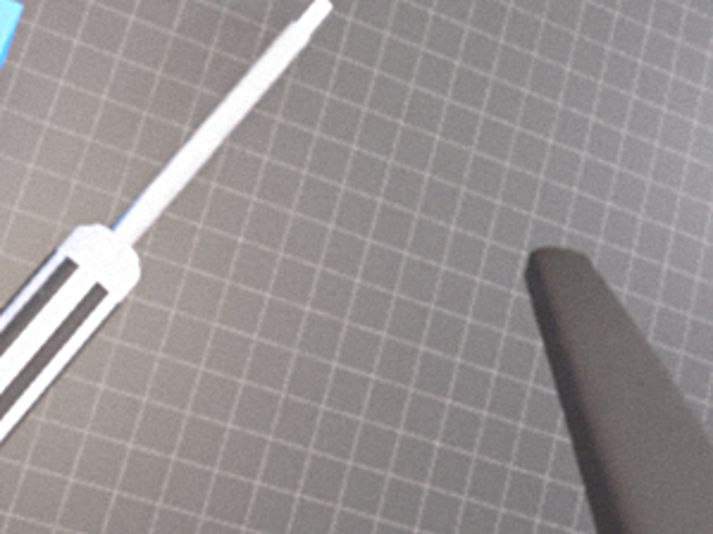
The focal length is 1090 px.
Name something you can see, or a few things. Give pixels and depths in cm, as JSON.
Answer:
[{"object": "screwdriver", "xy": [67, 301], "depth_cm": 22.7}]

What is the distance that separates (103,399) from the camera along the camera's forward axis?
0.247 m

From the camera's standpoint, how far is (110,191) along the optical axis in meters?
0.249

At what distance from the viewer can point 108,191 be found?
249 millimetres

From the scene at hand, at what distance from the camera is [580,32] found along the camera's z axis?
29.9cm

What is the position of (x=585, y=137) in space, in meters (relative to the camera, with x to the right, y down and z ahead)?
(0.061, -0.035, 0.298)

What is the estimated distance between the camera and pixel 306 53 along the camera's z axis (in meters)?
0.269

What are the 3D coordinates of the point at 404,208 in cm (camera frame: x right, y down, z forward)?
(1.2, -1.5, 27.7)

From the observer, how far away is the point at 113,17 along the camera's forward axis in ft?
0.821

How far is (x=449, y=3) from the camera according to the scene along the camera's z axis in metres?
0.284

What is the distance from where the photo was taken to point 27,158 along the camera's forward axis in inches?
9.52
